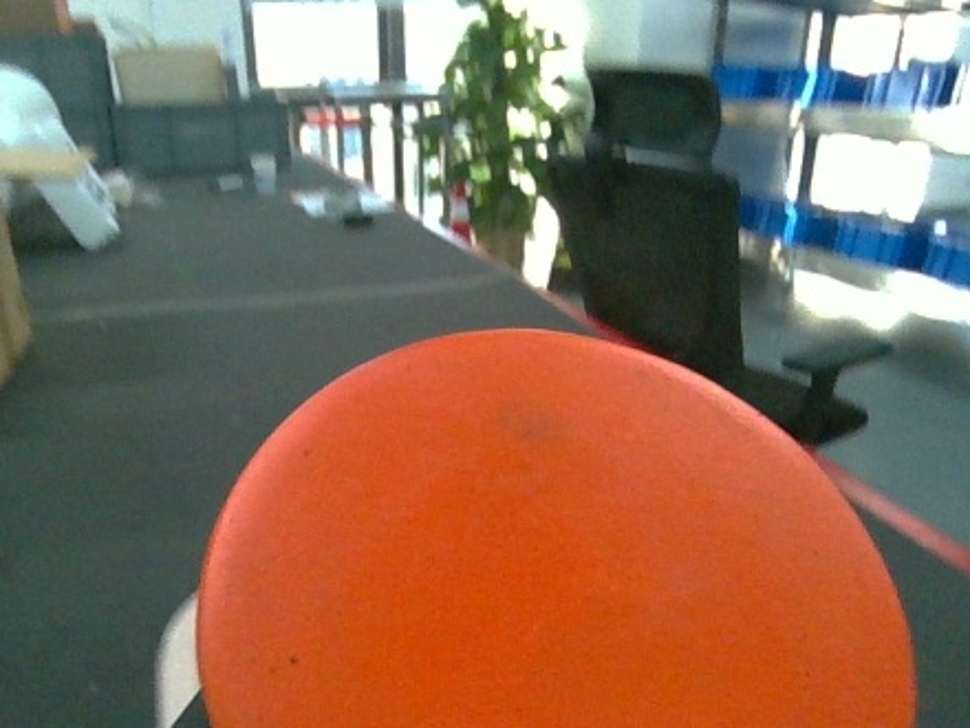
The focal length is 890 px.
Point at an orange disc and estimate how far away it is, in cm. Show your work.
Pixel: (556, 649)
Edge pixels: (199, 656), (909, 656)
Span in the image = 909 - 199 = 710 px
Real span ~ 5.1 cm
Depth = focal length * real span / span in the image = 890 * 5.1 / 710 = 6.4 cm
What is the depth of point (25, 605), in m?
0.63
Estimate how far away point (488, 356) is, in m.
0.07
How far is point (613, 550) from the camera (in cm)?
6.3
